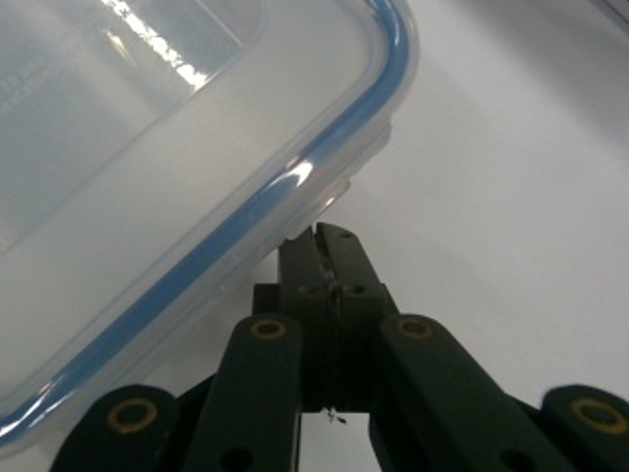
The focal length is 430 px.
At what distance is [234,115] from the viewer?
15.4 cm

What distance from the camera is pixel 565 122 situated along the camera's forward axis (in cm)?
17.0

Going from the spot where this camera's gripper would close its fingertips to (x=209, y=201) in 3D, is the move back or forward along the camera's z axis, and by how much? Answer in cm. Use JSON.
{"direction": "forward", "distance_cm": 3.5}

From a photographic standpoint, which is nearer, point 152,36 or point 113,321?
point 113,321

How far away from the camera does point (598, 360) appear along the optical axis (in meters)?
0.161

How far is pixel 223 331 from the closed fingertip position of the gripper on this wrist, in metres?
0.041

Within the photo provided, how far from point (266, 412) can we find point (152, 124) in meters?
0.127

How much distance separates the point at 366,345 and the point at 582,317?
121 mm

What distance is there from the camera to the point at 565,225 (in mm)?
165

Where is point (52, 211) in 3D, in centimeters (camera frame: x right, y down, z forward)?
(-9.2, -0.9, 14.1)

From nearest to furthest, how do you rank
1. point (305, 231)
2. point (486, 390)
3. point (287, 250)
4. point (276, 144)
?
point (486, 390), point (287, 250), point (305, 231), point (276, 144)

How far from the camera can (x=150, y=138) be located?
0.150 m

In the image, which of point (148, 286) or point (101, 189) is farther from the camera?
point (101, 189)

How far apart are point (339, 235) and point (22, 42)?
13.7 cm

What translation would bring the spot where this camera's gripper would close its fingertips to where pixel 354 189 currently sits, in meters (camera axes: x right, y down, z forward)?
(0.015, -0.023, 0.044)

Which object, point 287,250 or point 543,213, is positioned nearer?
point 287,250

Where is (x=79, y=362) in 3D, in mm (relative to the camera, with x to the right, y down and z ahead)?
(-64, 35, 111)

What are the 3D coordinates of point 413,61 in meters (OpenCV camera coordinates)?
(0.037, -0.065, 0.163)

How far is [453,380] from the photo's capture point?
0.199 ft

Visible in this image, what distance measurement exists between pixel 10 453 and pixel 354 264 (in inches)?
4.00

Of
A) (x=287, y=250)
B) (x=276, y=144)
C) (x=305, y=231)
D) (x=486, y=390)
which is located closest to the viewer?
(x=486, y=390)

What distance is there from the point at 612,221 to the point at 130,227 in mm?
176

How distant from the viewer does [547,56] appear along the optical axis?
0.172m

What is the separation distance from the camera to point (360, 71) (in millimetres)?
162

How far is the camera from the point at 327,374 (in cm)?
8.0

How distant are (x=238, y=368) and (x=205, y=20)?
0.466 feet

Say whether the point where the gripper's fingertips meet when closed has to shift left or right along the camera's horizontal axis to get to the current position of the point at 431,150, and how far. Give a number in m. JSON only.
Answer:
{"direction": "right", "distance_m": 0.044}
